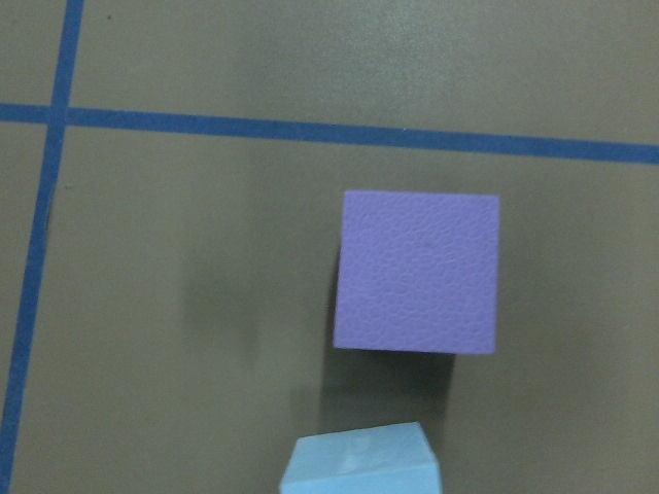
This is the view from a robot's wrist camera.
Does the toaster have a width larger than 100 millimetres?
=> Not found
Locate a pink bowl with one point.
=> Not found
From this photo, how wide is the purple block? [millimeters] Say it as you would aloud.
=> Sixty-one millimetres
